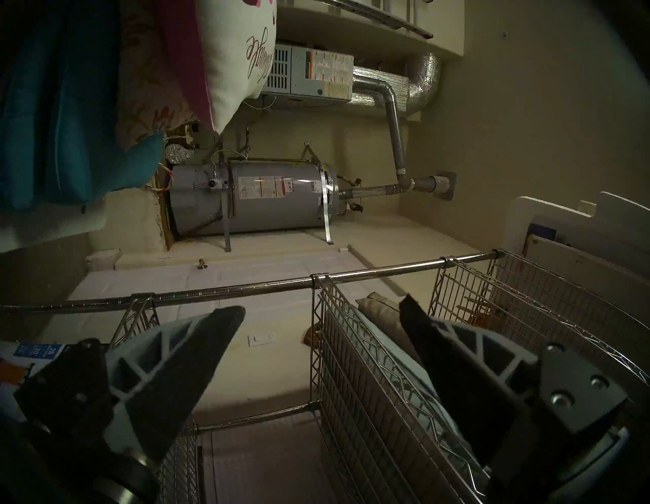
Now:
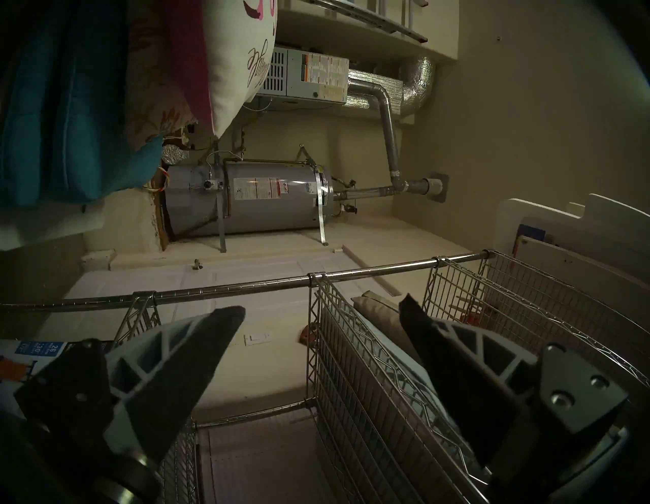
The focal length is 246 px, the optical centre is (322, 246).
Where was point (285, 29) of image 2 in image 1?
[288, 26]
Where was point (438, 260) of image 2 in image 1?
[446, 261]
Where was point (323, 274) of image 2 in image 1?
[326, 276]
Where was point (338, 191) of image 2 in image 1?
[344, 190]
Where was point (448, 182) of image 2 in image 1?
[455, 180]
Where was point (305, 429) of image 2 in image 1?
[308, 432]
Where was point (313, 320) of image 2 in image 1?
[316, 322]
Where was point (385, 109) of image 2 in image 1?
[390, 106]
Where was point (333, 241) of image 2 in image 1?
[339, 241]
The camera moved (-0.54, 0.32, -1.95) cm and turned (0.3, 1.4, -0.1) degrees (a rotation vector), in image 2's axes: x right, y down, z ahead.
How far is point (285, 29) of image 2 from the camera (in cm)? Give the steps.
Match in image 1: (288, 26)
Lens distortion: too large to triangulate
Depth by eye ≈ 175.8 cm
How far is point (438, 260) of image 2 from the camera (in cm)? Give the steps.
Match in image 1: (446, 261)
Lens distortion: small
Without the rotation = (446, 261) rotated by (-0.3, -1.4, 0.1) degrees = (439, 262)
Shift in y = 262 − 260 = 2 px, too small to triangulate
Depth by eye ≈ 68.1 cm
